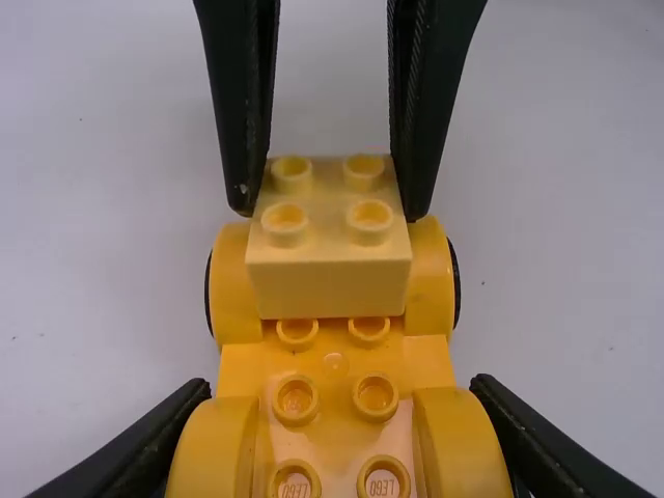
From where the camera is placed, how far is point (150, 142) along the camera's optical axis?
16.9 centimetres

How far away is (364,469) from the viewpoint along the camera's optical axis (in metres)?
0.08

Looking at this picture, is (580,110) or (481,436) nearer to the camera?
(481,436)

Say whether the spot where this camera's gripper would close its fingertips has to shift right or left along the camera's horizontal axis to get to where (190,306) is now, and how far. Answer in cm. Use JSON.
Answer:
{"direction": "left", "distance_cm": 4.5}

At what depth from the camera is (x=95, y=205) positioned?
146 millimetres

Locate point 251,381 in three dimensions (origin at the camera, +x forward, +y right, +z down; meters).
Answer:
(0.088, -0.019, 0.028)

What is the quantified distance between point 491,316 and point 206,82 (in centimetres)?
17.0

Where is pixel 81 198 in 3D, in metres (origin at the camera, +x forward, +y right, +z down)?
(0.148, -0.096, -0.020)

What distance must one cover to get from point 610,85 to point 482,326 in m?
0.16

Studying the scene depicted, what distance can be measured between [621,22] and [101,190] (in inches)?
11.50

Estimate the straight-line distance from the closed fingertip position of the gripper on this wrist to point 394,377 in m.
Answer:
0.01

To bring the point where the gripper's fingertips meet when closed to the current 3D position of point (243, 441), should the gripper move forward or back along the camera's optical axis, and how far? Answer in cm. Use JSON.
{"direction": "back", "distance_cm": 2.2}

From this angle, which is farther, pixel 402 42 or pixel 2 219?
pixel 2 219

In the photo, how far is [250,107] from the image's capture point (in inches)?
2.96

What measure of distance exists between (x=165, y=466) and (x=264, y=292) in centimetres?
3.5

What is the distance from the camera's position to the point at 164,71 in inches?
8.06

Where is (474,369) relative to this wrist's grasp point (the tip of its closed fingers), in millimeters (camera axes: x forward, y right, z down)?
(13, 35, -3)

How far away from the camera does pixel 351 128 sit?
0.17m

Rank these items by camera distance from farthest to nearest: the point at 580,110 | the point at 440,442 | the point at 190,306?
the point at 580,110 → the point at 190,306 → the point at 440,442

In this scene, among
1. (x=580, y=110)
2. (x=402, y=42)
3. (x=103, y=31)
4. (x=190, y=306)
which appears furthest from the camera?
(x=103, y=31)

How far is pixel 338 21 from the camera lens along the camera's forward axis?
0.782 feet

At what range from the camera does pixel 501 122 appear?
17.6 cm

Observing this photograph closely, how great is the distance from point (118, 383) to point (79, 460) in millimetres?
19

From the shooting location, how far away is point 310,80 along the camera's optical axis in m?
0.20

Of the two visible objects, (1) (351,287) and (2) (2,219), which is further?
(2) (2,219)

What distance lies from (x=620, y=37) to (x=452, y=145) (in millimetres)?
146

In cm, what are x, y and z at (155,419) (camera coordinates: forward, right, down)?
(7.1, -3.3, 3.0)
